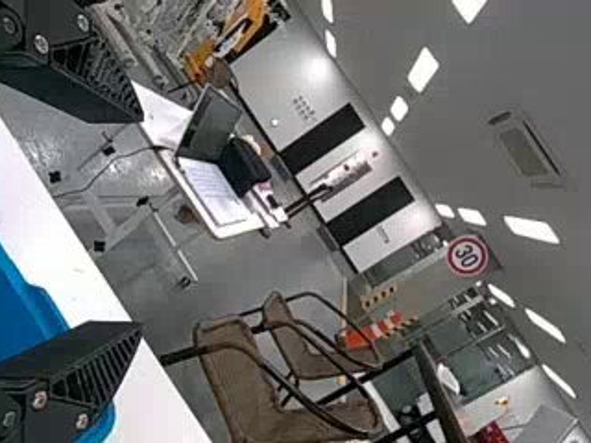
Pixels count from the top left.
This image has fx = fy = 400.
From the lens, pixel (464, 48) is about 3.865 m away.
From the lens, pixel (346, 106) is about 8.885 m away.
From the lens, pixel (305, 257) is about 6.180 m away.
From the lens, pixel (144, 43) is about 4.545 m away.
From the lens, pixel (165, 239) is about 2.325 m away.
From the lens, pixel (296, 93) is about 8.706 m away.
